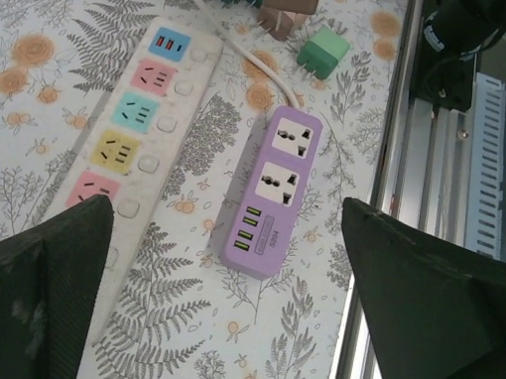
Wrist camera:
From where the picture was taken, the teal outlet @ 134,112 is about 35.2cm away.
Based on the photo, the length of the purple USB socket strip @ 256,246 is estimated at 16.1cm.
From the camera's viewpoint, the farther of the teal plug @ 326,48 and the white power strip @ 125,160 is the teal plug.
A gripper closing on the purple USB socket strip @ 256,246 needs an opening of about 5.0cm.
